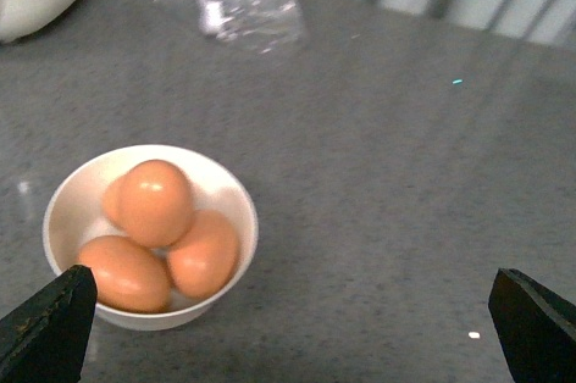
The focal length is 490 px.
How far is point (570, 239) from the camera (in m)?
0.384
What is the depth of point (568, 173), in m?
0.440
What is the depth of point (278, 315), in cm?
30.1
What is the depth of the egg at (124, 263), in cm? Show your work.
True size: about 4.1 cm
Endpoints: (124, 237), (124, 310)
Apparent size = 310 - 237 = 73 px
Distance = focal length * true size / apparent size = 490 * 4.1 / 73 = 27.5 cm
